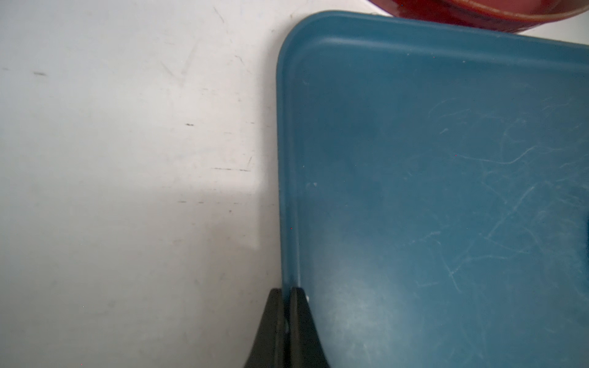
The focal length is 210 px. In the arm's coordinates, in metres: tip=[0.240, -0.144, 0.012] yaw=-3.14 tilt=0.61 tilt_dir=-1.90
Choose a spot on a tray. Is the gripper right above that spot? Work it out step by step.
Tray: at (434, 120)
Going straight down, the gripper lands at: (290, 296)
Gap right in the image ≈ 0.083 m
Gap up in the image ≈ 0.083 m
Image right, in the arm's axes = (cos(yaw), sin(yaw)) = (cos(-3.14), sin(-3.14)) = (-1.000, -0.002)
Image up, in the arm's axes = (-sin(yaw), cos(yaw)) = (0.002, -1.000)
Move = gap right × image right + gap up × image up = 0.083 × (-1.000, -0.002) + 0.083 × (0.002, -1.000) = (-0.083, -0.083) m
New position = tip + move = (0.240, -0.144) + (-0.083, -0.083) = (0.157, -0.227) m
Length of the move = √((-0.083)² + (-0.083)²) = 0.117 m
Lined up (within 0.02 m)? 0.117 ≥ 0.02, so no
